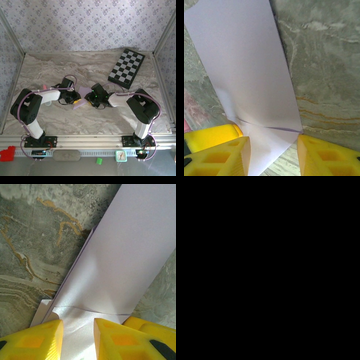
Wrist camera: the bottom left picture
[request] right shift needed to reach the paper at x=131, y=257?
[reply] Yes.
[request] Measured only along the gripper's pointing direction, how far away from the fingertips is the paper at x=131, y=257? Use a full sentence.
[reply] Ignoring sideways offset, the paper at x=131, y=257 is ahead of the fingertips along the approach axis by 3cm.
